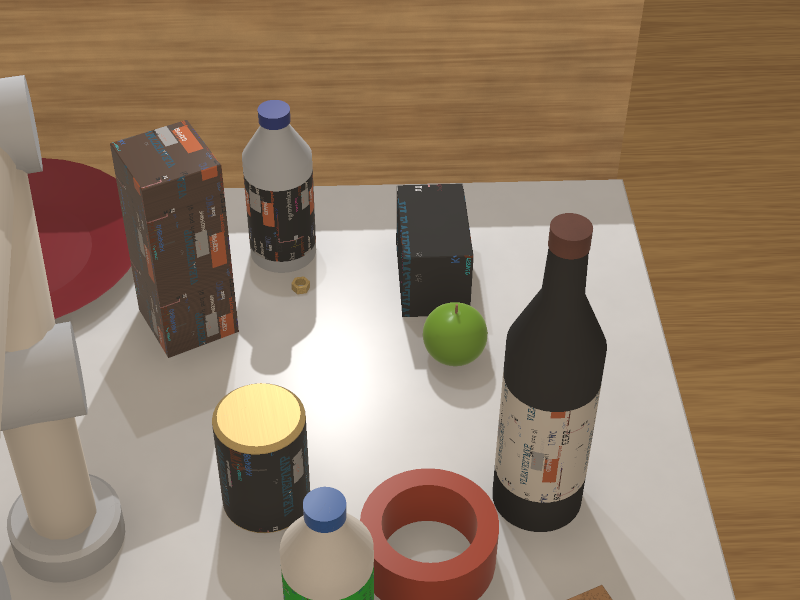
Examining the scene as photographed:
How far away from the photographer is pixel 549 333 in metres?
0.97

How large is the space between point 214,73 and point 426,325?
389 millimetres

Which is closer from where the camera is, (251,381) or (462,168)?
(251,381)

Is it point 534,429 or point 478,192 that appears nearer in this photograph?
point 534,429

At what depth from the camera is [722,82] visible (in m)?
3.19

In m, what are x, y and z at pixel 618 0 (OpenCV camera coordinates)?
(0.225, -0.308, 1.368)

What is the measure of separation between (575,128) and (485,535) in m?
0.59

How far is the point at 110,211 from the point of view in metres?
1.38

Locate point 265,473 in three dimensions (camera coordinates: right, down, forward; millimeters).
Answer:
(-106, 136, 1045)

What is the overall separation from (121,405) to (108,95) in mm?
385

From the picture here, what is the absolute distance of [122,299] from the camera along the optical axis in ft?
4.28

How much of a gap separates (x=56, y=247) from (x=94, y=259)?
47mm

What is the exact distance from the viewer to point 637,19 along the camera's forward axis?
54.51 inches

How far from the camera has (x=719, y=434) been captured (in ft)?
7.83

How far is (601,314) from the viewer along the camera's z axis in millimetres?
1294

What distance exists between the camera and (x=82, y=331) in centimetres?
127.1

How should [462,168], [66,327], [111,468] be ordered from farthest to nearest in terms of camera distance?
[462,168]
[111,468]
[66,327]
